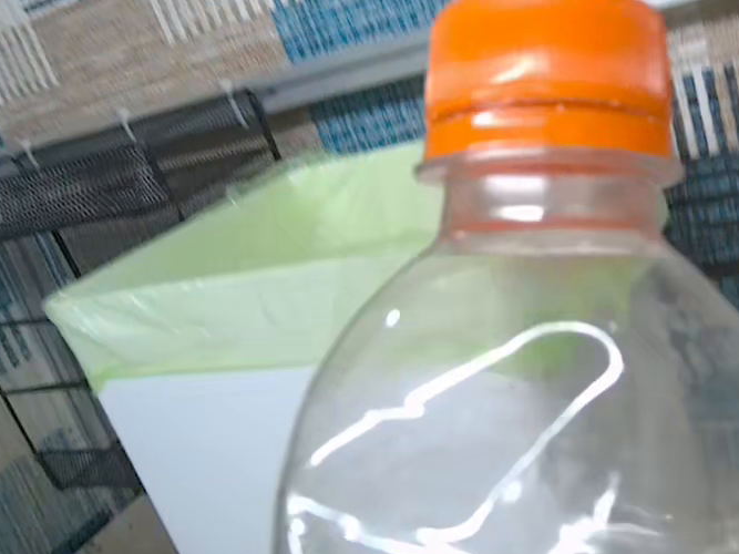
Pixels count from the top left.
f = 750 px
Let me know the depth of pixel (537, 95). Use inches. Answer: 3.1 in
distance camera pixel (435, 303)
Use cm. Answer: 7.9 cm
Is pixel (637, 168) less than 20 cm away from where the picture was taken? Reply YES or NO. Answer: YES
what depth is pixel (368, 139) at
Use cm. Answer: 67.0 cm
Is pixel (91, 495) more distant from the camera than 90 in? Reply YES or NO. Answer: NO
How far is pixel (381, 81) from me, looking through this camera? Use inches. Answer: 23.4 in
